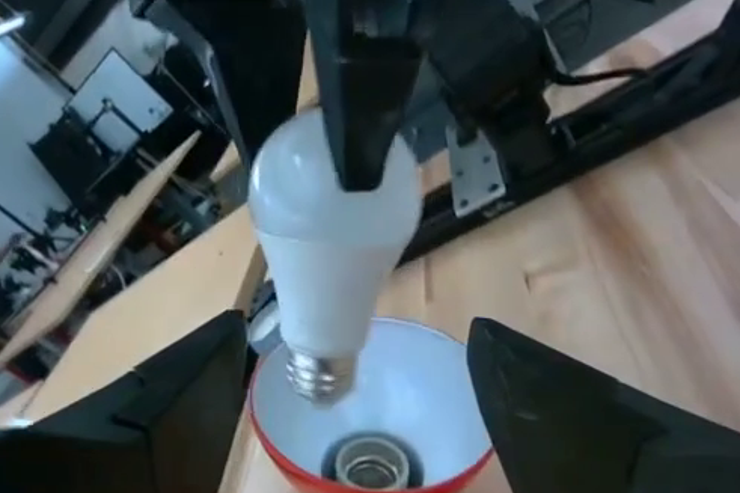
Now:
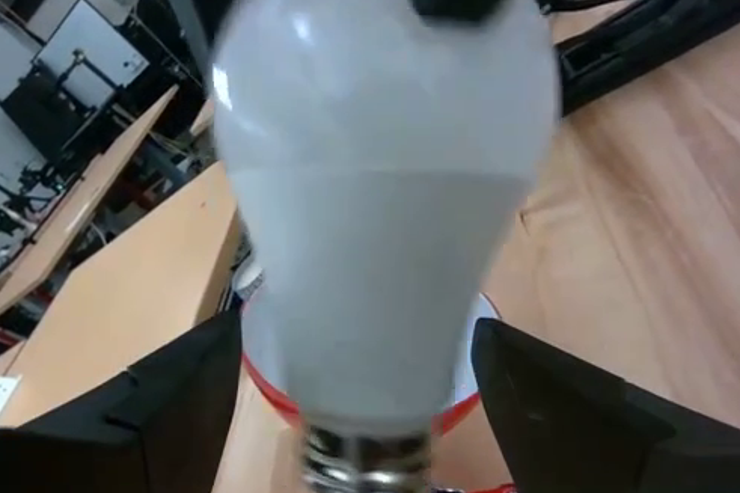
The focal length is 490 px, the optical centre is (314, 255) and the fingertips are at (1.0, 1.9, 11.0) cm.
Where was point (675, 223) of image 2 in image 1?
[671, 294]
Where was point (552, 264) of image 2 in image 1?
[557, 327]
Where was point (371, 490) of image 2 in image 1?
out of view
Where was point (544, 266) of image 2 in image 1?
[549, 328]
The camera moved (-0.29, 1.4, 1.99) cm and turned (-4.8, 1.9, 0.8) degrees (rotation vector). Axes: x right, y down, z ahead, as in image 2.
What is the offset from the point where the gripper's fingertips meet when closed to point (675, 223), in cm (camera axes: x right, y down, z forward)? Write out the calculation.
Match in image 1: (671, 294)
Lens distortion: small
Corrected for the turn = (671, 294) rotated by (4.8, -1.9, -0.8) degrees = (646, 248)
Shift in x = 646 - 675 = -29 px
Pixels from centre = 646 - 314 = 332 px
Depth = (focal length * move right - pixels from centre * move ahead) / shift = (490 * (-0.29) - 332 * 1.99) / (-29) = (-142.1 - 660.68) / (-29) = -802.78 / (-29) = 27.7 cm
Right of the camera ~ 20.7 cm
Down from the camera ~ -1.8 cm
From the fingertips = (right, down, depth) - fingertips = (20.7, -1.8, 27.7) - (1.0, 1.9, 11.0) = (19.7, -3.7, 16.7) cm
Between the fingers? no
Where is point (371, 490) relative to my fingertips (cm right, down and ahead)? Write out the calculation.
Match in image 1: out of view, so can't triangulate
Depth by eye ~ 9.0 cm
Right of the camera = (x - centre x) * depth / focal length = (371 - 314) * 9.0 / 490 = 1.0 cm
Down from the camera = (y - centre y) * depth / focal length = (490 - 255) * 9.0 / 490 = 4.3 cm
From the fingertips = (right, down, depth) - fingertips = (1.0, 4.3, 9.0) - (1.0, 1.9, 11.0) = (0.0, 2.4, -2.0) cm
Between the fingers? maybe
